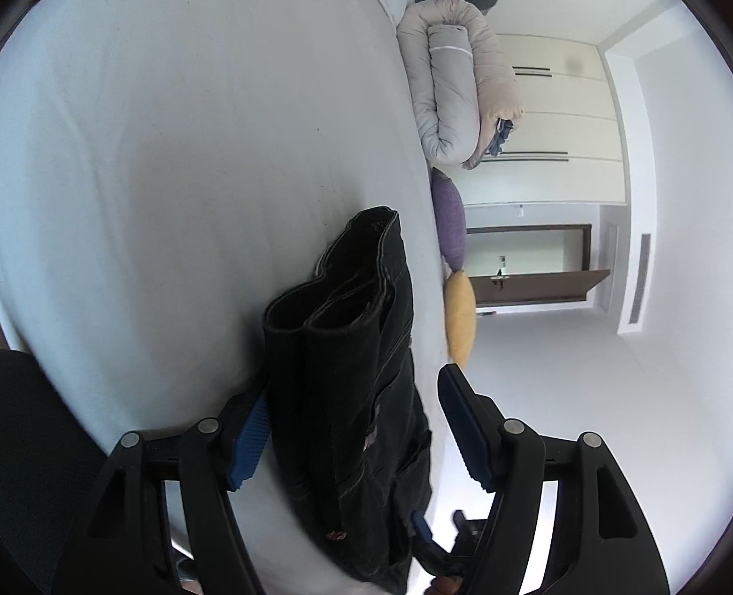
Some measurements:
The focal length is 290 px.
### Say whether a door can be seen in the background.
Yes, a door can be seen in the background.

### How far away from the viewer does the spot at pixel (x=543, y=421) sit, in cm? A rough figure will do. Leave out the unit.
166

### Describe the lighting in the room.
Bright and fairly even

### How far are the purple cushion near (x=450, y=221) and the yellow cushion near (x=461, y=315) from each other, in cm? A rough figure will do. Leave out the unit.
43

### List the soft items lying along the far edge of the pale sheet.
There is some rolled bedding, a purple cushion and a yellow cushion.

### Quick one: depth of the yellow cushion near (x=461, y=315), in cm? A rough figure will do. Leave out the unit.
123

